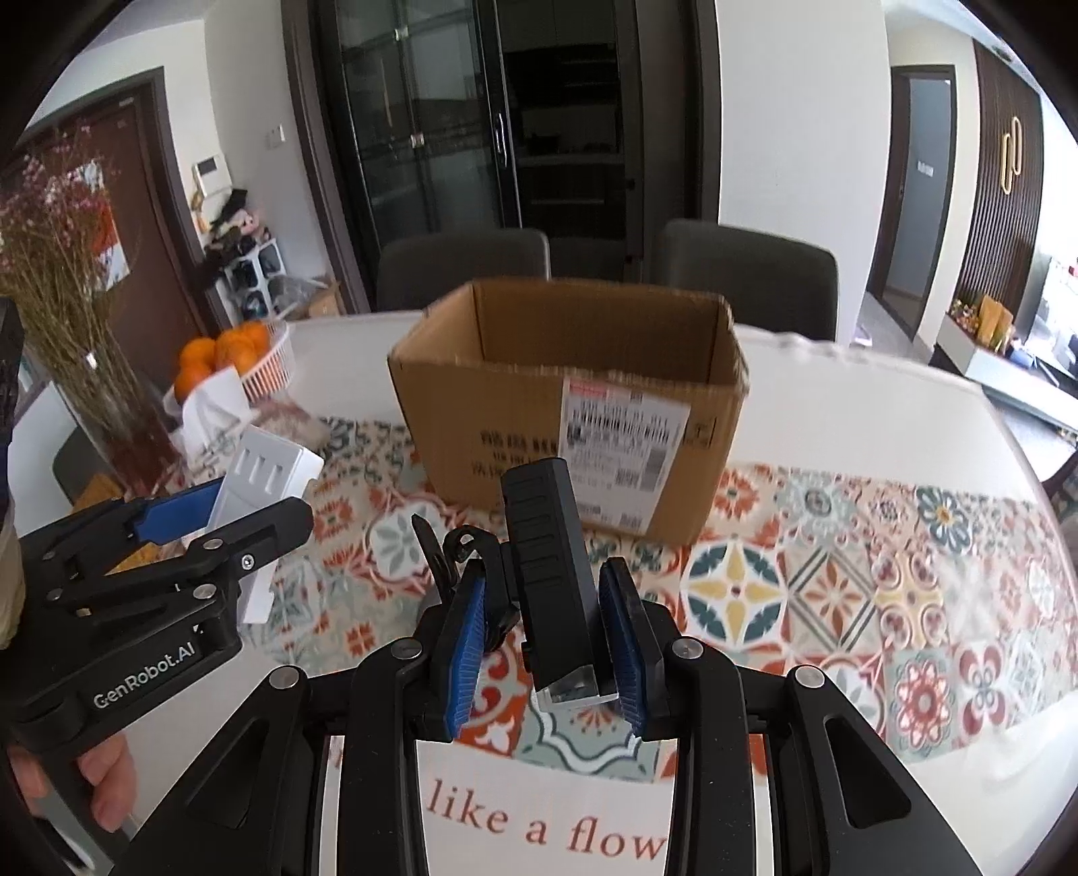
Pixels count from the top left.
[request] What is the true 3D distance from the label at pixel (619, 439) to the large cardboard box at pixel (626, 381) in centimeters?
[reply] approximately 4.4 cm
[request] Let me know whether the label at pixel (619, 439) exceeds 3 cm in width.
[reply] yes
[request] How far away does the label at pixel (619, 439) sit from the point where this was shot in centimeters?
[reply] approximately 25.6 cm
